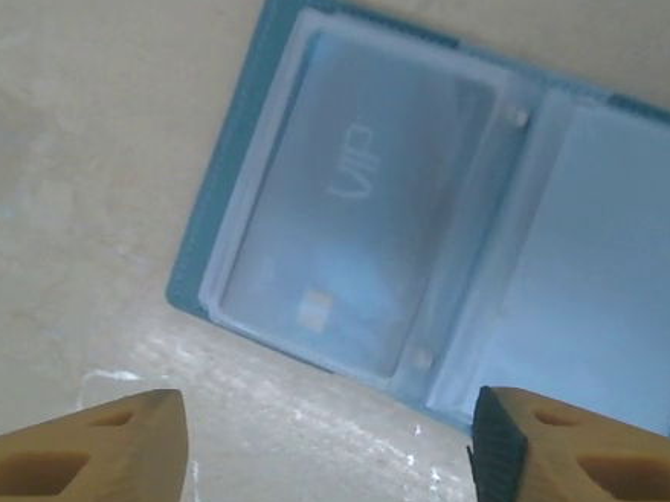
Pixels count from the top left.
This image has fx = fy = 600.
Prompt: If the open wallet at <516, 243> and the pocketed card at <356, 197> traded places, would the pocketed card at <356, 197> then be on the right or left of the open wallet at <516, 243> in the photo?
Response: right

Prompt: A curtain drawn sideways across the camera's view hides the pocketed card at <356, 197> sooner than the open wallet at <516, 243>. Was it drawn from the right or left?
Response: left

